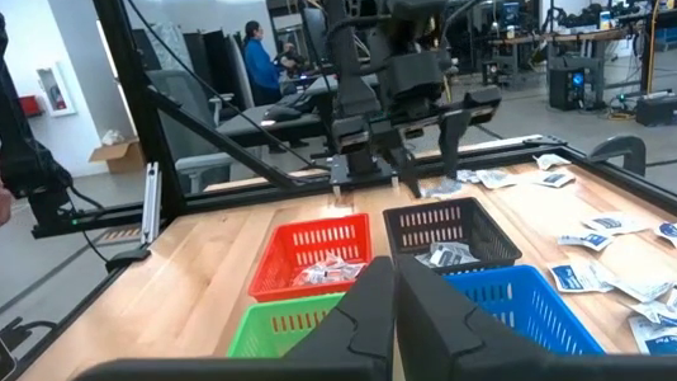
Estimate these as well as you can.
lateral correction for the white packet near 662,339 (cm):
21.8 right
the white packet near 662,339 distance from lens (cm):
30.6
vertical aim offset for the white packet near 662,339, gripper frame (cm):
14.9 down
